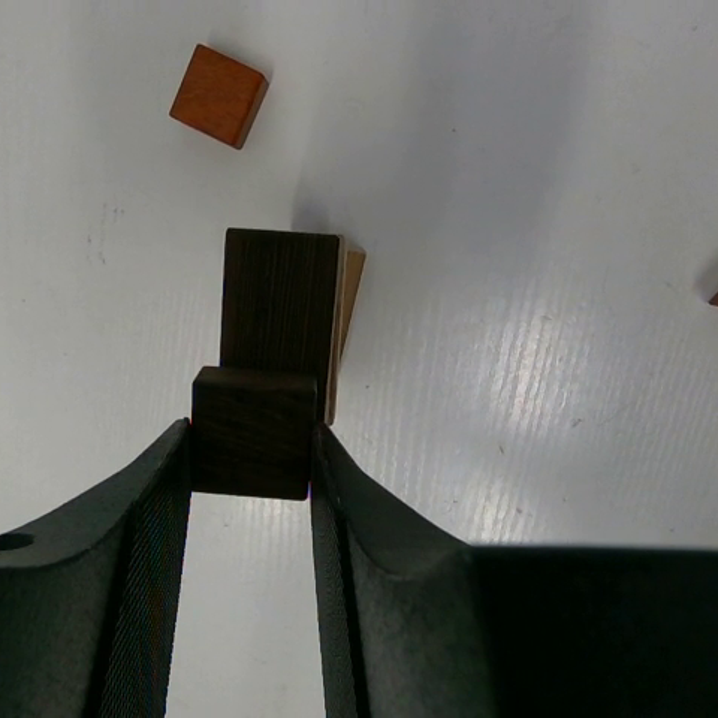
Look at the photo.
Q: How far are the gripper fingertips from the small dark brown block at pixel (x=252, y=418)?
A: 1.0 cm
